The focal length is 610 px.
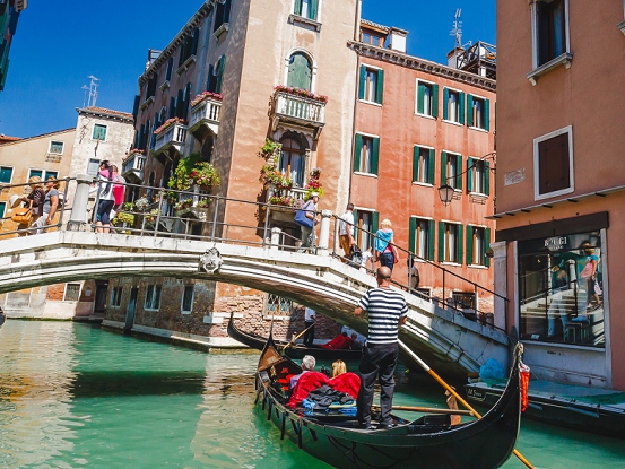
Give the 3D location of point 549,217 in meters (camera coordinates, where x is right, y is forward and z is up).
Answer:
(3.51, 8.73, 0.25)

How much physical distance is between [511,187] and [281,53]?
8.67m

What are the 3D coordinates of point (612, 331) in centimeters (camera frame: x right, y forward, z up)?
(381, 753, -124)

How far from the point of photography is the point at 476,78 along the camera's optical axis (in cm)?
1796

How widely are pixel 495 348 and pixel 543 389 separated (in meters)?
1.83

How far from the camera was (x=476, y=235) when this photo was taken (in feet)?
56.2

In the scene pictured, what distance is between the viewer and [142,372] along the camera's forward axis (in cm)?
1183

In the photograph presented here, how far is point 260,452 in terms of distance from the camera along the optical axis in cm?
638

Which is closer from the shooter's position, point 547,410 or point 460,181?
point 547,410

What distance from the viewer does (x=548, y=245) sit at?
342 inches

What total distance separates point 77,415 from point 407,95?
12366 millimetres

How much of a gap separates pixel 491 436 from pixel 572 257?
4985mm

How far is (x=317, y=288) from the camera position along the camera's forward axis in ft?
31.6

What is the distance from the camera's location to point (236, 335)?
11.9m

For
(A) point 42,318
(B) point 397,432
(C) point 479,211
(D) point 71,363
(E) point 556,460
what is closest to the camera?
(B) point 397,432

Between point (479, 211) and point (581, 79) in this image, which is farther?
point (479, 211)

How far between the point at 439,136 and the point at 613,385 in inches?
431

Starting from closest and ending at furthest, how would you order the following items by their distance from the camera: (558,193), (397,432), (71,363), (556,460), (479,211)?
(397,432) < (556,460) < (558,193) < (71,363) < (479,211)

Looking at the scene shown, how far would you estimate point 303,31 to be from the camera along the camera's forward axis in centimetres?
1657

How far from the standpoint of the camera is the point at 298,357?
13.2 meters

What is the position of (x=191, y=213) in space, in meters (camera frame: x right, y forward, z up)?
(-2.96, 15.83, 0.57)

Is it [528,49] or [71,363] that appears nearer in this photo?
[528,49]

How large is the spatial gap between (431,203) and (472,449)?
13154 mm
